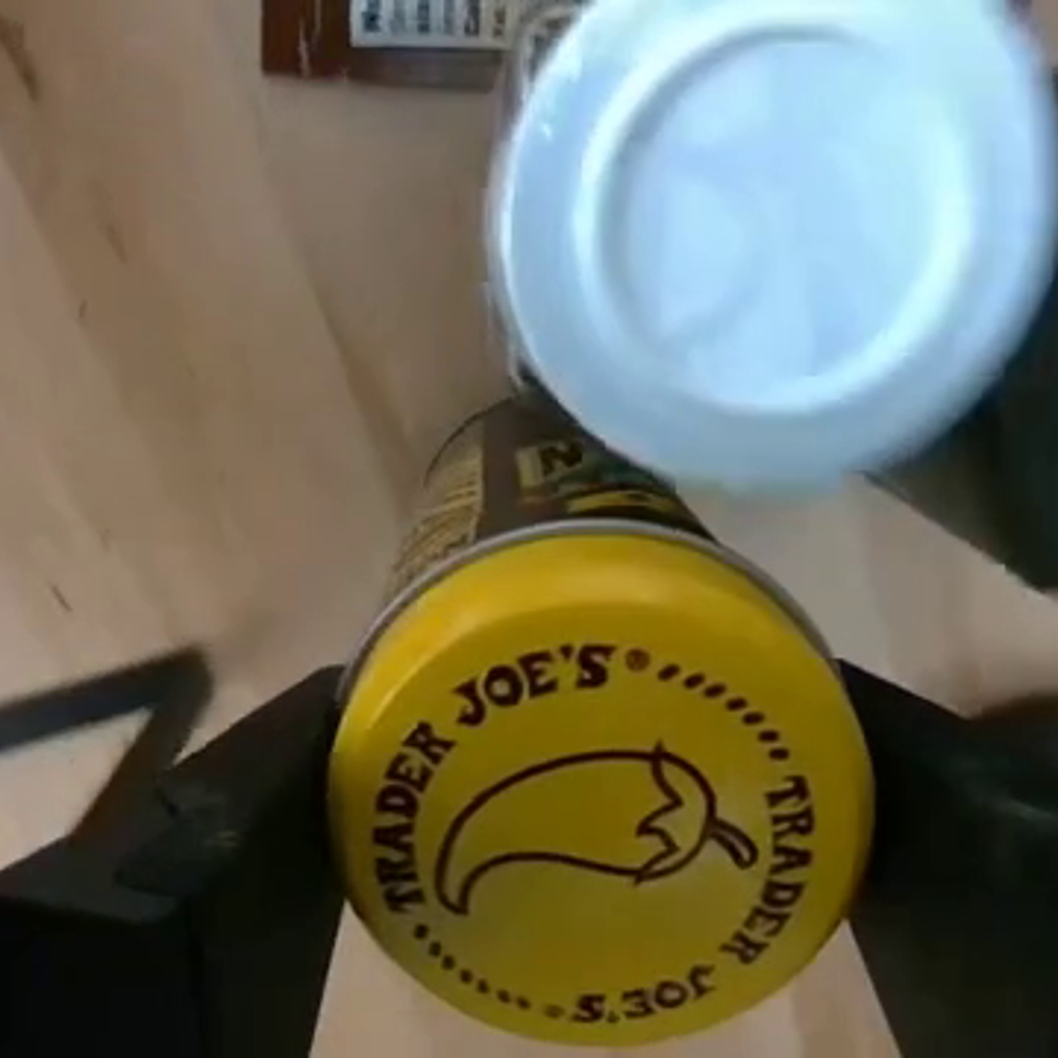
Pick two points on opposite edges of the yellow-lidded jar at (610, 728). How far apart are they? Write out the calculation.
Actual span ≈ 4.6 cm
Edges: (431, 992), (731, 553)
Apparent span = √((731 - 431)² + (992 - 553)²) = 532 px
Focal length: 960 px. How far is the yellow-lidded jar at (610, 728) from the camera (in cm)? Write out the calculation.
Distance from the camera = focal length · actual span / apparent span = 960 · 4.6 / 532 = 8.3 cm
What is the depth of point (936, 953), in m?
0.075
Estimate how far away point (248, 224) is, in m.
0.172
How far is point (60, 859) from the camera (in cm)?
6.2
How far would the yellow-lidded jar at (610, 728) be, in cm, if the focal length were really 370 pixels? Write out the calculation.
Distance from the camera = focal length · actual span / apparent span = 370 · 4.6 / 532 = 3.2 cm
